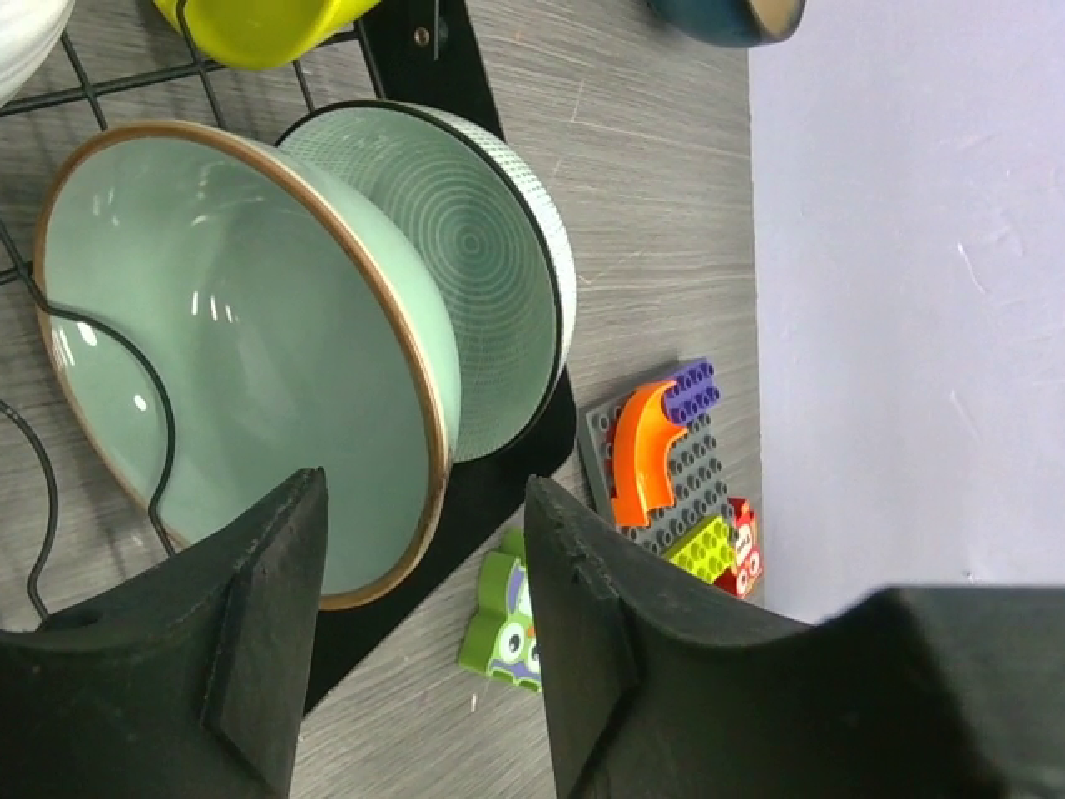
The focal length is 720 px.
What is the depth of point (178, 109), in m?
0.231
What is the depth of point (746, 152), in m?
0.551
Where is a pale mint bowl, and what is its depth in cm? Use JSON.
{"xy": [212, 245], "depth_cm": 17.6}
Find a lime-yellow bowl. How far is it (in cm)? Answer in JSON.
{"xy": [255, 34], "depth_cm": 19.5}
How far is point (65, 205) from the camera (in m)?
0.163
